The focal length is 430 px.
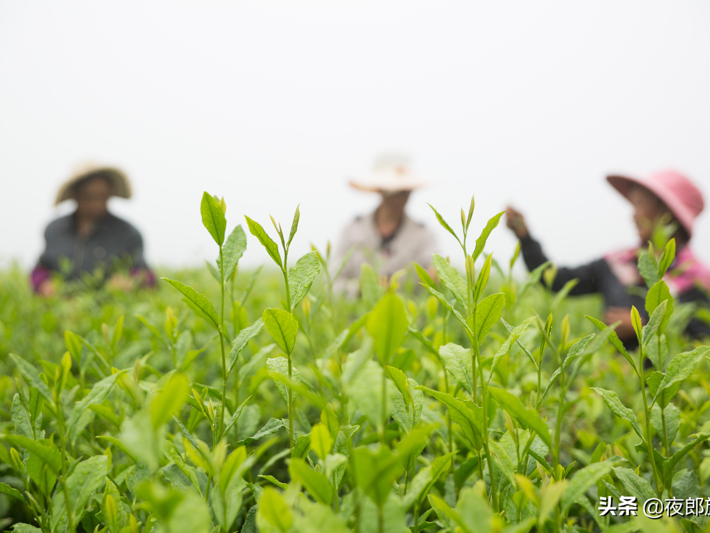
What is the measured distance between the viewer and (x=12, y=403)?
79cm

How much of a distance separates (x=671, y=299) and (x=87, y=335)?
4.31 ft

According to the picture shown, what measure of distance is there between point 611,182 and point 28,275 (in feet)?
17.6

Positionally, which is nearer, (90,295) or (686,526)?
(686,526)

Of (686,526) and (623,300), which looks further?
(623,300)

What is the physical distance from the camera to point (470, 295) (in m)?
0.65

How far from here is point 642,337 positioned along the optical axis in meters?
0.69

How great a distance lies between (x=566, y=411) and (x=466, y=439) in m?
0.47

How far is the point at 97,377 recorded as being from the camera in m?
1.39

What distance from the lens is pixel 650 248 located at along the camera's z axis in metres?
0.78

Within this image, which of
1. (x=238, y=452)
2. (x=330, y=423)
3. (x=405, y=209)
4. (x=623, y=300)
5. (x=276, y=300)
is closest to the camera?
(x=238, y=452)

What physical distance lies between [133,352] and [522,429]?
0.99 m

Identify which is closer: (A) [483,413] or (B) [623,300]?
(A) [483,413]

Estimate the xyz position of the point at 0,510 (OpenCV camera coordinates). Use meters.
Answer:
(-0.86, 0.59, 1.05)

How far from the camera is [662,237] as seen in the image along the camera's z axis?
123 cm

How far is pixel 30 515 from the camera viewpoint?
1079 millimetres

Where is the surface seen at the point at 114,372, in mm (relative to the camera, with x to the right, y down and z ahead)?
(-448, 198, 808)

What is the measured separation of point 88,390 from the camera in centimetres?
108

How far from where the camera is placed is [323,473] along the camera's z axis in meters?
0.52

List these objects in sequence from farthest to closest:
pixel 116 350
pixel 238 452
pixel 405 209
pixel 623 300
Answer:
1. pixel 405 209
2. pixel 623 300
3. pixel 116 350
4. pixel 238 452

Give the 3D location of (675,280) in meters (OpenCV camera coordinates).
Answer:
(2.16, 0.09, 2.86)

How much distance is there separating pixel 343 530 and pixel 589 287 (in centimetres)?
354

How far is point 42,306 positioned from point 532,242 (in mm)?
3080
